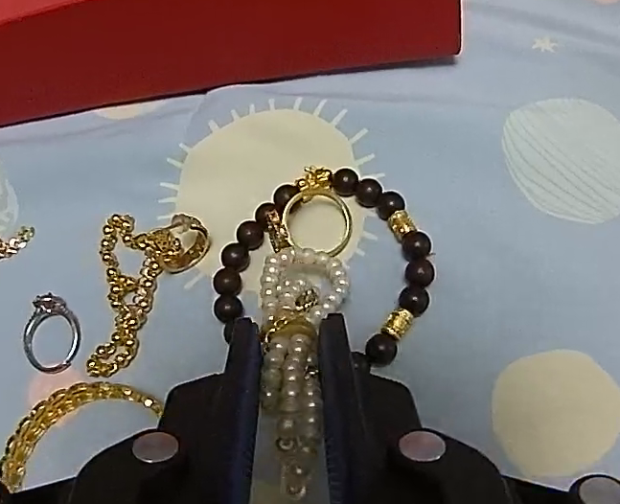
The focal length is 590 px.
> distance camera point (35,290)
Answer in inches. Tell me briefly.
Depth: 7.0 inches.
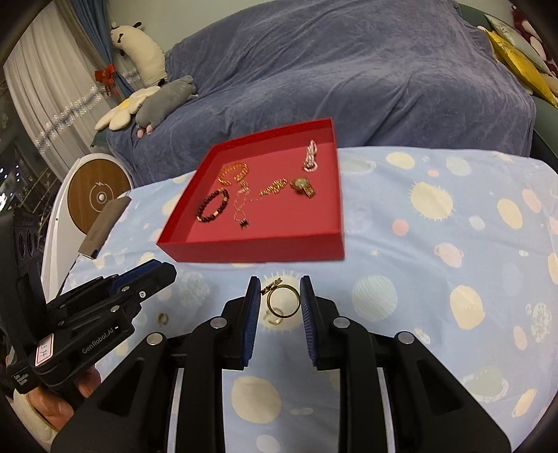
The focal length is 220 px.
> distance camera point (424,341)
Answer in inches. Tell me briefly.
Depth: 5.5 inches.
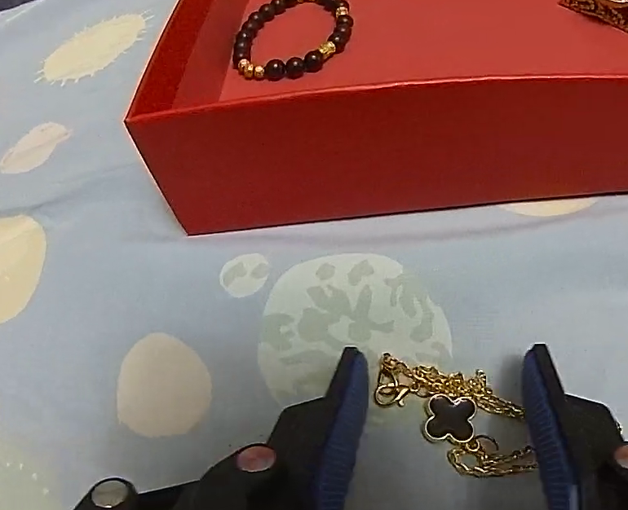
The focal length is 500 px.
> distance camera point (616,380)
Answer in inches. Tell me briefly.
Depth: 4.5 inches.
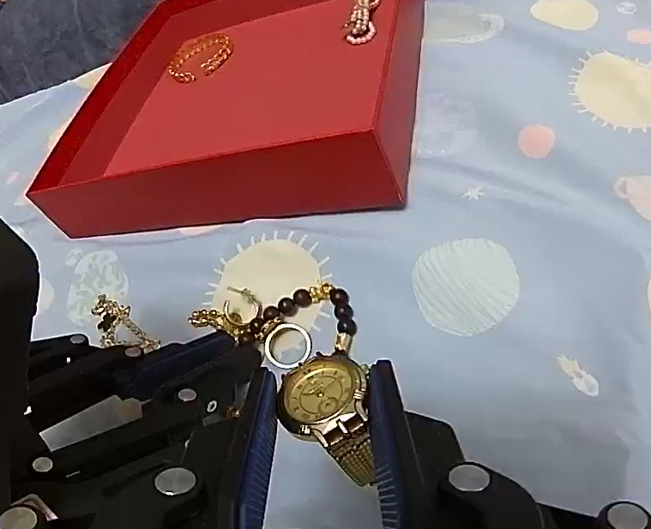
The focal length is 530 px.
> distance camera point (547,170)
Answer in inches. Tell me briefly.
Depth: 9.3 inches.
